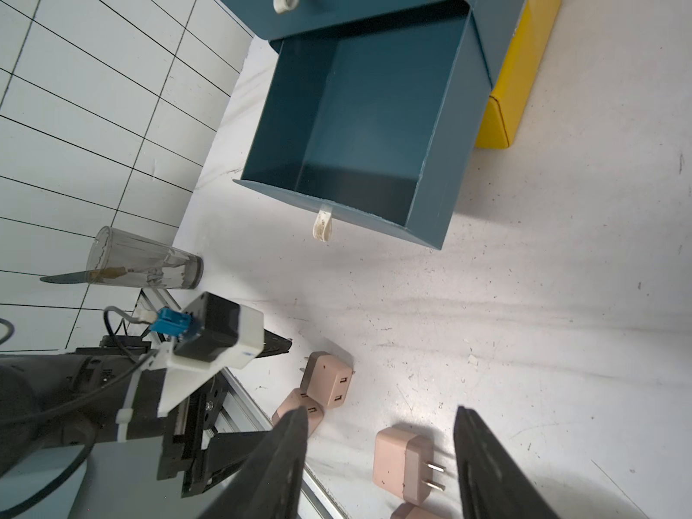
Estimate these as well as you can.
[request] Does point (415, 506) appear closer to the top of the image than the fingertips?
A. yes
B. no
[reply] B.
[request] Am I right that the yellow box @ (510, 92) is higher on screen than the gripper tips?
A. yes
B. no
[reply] A.
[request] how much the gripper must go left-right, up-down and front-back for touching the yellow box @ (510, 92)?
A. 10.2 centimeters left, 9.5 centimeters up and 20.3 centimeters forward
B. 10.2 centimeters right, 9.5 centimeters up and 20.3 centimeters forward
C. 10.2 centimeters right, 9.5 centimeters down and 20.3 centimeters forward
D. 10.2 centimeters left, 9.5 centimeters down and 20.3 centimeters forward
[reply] B.
